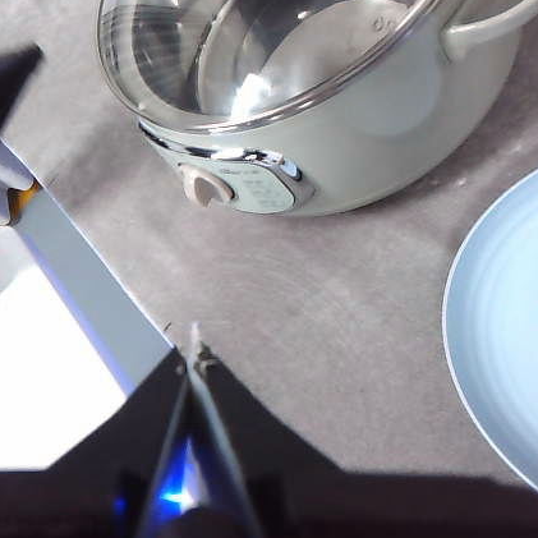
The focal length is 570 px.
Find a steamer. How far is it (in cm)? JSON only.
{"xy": [334, 96], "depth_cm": 28.0}
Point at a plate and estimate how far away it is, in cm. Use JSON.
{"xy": [525, 326], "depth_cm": 31.3}
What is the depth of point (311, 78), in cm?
42.7
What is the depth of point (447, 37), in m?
0.27
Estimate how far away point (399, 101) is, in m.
0.29
